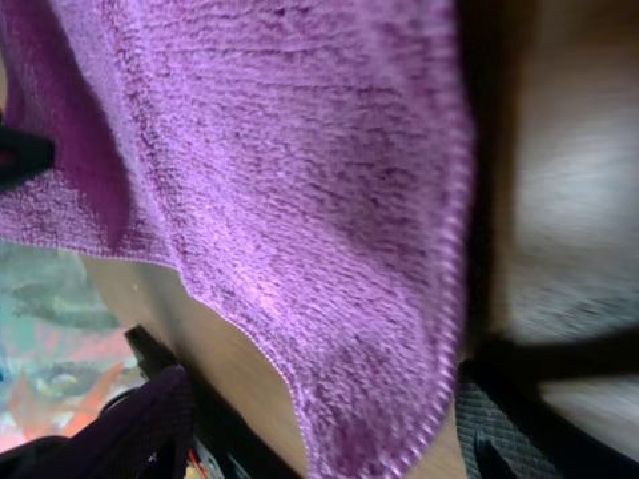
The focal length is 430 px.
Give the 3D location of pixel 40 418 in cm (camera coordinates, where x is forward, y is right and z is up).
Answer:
(108.1, -70.6, -45.3)

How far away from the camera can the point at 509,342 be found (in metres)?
0.081

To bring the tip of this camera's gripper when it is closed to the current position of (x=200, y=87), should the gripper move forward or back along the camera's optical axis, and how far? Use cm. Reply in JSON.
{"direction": "forward", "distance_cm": 3.3}

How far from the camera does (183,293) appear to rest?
0.911 ft

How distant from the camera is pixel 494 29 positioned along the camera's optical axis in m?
0.059

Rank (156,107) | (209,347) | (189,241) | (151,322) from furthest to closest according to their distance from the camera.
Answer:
(151,322)
(209,347)
(189,241)
(156,107)

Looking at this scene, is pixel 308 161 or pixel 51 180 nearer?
pixel 308 161

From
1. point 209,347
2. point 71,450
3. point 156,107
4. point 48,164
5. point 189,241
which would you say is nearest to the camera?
point 71,450

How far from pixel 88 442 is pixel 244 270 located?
0.093 metres

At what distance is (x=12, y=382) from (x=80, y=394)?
0.165 m

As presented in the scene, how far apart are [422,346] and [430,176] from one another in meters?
0.041

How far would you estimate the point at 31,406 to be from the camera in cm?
106.2

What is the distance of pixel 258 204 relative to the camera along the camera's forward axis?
0.422 ft

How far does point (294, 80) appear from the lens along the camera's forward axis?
0.096 m

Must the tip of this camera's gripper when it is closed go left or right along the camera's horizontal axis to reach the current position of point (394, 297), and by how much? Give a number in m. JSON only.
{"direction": "right", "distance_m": 0.018}

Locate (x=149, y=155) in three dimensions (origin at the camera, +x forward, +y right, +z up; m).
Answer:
(0.174, -0.069, 0.034)

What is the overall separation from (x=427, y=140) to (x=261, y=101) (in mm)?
50

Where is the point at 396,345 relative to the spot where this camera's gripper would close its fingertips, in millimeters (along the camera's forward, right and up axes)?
(11, 20, 8)

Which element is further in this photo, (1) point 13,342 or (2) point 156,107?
(1) point 13,342

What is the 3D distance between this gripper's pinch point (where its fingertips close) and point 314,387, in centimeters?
5.1

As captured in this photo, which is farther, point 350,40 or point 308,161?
point 308,161

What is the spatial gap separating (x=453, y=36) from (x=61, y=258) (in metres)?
1.206

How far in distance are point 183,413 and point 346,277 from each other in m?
0.050

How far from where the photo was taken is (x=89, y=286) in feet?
3.654

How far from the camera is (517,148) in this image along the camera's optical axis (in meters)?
0.063

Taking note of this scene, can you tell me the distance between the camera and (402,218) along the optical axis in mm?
88

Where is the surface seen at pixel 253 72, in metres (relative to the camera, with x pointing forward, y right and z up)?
(0.105, -0.016, 0.041)
